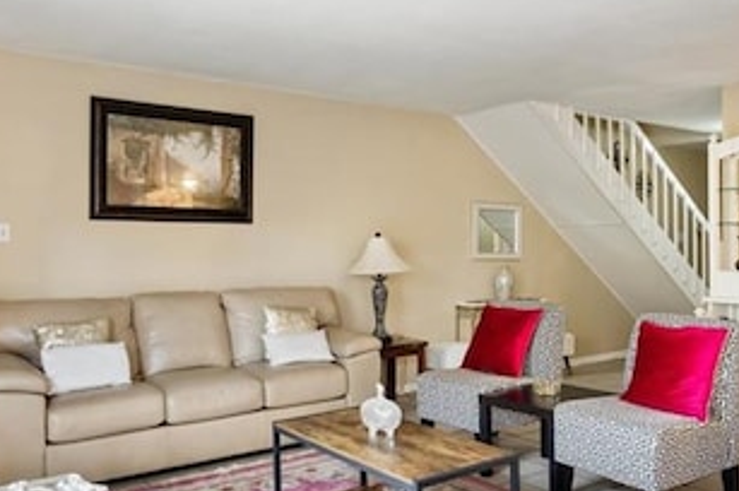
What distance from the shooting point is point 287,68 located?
4.78m

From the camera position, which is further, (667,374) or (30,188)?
(30,188)

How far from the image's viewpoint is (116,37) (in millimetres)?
4175

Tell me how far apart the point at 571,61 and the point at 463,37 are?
91 cm

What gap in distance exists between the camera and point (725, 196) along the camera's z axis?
493 cm

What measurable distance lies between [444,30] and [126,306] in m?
2.61

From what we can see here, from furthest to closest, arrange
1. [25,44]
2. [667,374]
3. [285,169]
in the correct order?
[285,169]
[25,44]
[667,374]

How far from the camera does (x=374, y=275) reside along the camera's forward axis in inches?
224

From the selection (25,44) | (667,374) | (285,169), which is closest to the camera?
(667,374)

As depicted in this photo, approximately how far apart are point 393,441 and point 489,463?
1.55 ft

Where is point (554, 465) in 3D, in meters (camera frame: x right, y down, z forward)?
(0.92, 1.07, 3.36)

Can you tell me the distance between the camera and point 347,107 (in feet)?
19.1

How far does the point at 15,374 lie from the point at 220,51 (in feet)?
6.97

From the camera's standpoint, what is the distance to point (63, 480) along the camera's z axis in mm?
2417

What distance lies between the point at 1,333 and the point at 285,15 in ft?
7.82

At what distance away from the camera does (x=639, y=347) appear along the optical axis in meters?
3.37

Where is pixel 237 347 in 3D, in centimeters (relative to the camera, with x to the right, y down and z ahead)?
(-85, 68, 482)

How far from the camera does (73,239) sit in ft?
15.5

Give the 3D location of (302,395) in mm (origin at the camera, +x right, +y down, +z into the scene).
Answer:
(-391, 925, 4409)

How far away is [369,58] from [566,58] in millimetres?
1261

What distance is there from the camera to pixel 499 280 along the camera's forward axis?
648 cm

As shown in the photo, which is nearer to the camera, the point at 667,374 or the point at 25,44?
the point at 667,374

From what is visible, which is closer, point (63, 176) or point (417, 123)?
point (63, 176)
